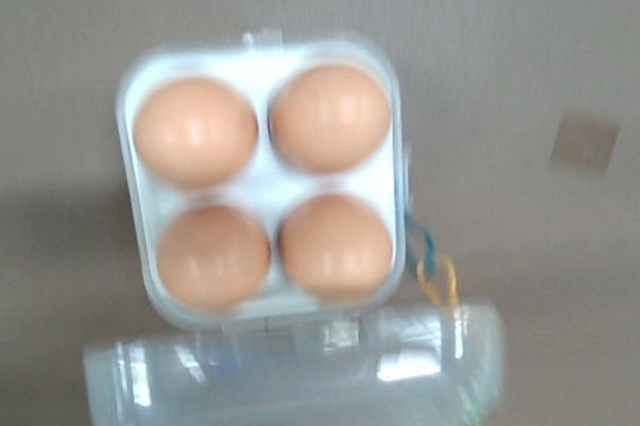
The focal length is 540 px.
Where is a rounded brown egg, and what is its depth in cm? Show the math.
Position in the image: (212, 252)
Endpoints: (156, 258), (270, 258)
Size in pixels = 270 - 156 = 114 px
Physical size ≈ 4.3 cm
Distance from the camera = focal length · physical size / size in pixels = 540 · 4.3 / 114 = 20.4 cm
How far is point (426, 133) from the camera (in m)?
0.23
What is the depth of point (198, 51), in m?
0.21
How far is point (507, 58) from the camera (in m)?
0.23
